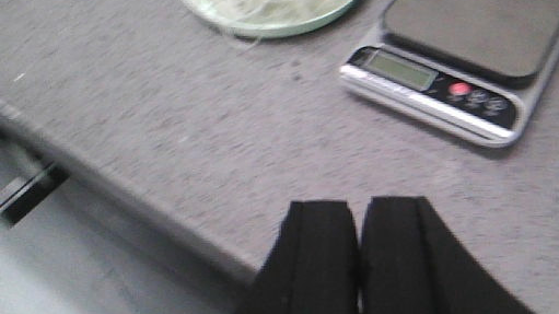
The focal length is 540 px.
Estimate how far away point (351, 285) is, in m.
0.086
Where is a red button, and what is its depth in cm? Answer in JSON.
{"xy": [461, 89], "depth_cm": 41.3}
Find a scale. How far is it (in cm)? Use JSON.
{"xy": [461, 56], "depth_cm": 41.8}
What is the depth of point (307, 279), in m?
0.085
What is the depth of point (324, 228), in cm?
9.9
